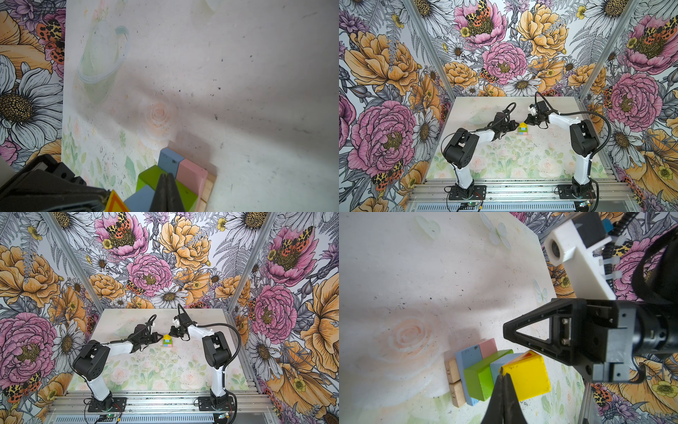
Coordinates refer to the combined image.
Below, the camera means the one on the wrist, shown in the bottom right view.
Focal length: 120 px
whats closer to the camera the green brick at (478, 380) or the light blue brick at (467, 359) It's the green brick.
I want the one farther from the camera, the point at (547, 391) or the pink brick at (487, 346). The pink brick at (487, 346).
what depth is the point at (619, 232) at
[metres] 0.120 metres.
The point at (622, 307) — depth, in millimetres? Estimated at 90 millimetres.
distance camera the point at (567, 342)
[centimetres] 12.5 centimetres from the camera.
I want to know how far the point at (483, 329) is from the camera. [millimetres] Somewhere near 210 millimetres.
